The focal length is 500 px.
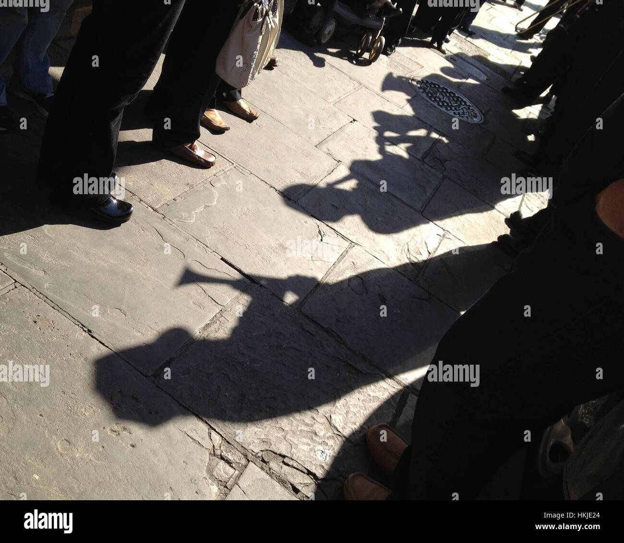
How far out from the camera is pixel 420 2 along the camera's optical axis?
25.9 feet

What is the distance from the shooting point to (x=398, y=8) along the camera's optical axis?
639 centimetres

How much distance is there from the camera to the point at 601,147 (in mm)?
1460

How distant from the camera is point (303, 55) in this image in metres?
5.69

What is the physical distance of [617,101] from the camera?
1570mm

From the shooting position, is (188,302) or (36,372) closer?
(36,372)

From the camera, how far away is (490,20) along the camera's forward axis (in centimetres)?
1148

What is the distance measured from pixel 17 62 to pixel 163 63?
0.90 metres

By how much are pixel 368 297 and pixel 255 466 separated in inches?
54.8

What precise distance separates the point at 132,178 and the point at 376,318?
1774 millimetres

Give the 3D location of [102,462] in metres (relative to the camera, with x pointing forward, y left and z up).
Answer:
(1.91, 0.80, -0.73)

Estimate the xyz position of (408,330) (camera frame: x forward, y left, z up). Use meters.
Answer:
(3.11, -0.60, -0.37)

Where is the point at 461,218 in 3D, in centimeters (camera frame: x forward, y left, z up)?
(447, -134, 48)

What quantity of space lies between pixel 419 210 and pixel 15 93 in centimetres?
308

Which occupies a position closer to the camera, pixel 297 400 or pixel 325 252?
pixel 297 400

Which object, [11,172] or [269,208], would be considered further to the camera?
[269,208]

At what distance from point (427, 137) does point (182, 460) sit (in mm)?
4416

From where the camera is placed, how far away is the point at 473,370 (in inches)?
63.5

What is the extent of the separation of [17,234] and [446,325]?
2.55 meters

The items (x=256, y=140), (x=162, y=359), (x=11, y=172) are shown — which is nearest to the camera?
(x=162, y=359)

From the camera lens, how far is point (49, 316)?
225 cm

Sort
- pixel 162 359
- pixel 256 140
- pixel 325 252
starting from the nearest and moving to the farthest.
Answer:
1. pixel 162 359
2. pixel 325 252
3. pixel 256 140

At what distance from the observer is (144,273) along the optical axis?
2.64 metres
